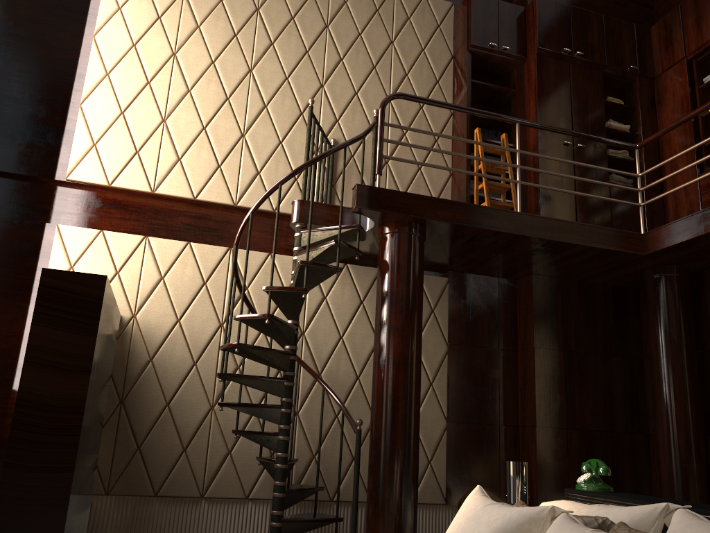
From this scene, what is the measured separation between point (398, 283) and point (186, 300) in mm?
1576

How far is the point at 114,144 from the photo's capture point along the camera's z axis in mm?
4541

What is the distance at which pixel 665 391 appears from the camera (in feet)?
14.6

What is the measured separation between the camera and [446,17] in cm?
577

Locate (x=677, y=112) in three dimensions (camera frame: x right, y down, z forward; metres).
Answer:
(2.82, -1.35, 5.38)

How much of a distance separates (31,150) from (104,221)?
70 centimetres

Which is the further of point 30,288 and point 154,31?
point 154,31

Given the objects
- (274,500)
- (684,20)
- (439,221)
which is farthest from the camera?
(684,20)

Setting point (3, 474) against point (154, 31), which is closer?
point (3, 474)

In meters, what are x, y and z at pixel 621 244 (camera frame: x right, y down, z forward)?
(1.91, -0.16, 4.40)

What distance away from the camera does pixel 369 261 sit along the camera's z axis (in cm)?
500

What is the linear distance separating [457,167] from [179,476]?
3258 millimetres

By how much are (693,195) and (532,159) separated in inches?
52.9

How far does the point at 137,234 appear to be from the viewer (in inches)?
178

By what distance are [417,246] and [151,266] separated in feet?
6.26

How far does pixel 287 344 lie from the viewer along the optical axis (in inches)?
157

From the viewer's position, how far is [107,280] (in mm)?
3187

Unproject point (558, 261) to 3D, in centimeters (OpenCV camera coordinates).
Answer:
(155, -4, 469)

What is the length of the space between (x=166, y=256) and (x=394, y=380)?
1.91 m

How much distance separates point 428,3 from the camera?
575 cm

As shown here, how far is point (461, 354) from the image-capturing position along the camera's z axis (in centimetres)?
495

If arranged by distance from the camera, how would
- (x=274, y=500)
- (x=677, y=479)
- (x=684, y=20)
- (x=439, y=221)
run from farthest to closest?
1. (x=684, y=20)
2. (x=677, y=479)
3. (x=439, y=221)
4. (x=274, y=500)
